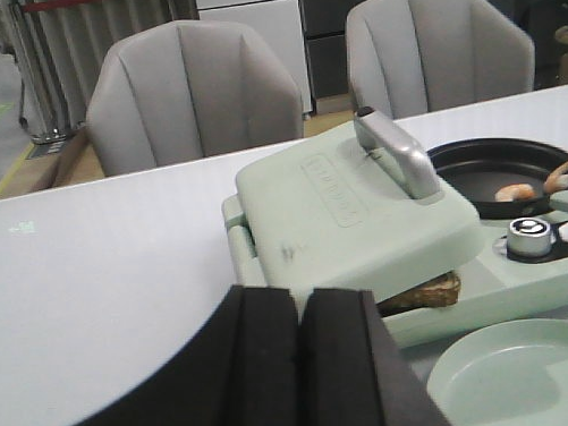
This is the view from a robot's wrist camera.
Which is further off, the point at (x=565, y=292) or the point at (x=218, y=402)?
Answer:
The point at (x=565, y=292).
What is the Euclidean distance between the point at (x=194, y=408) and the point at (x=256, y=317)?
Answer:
3.2 cm.
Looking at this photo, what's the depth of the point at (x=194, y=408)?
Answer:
7.4 cm.
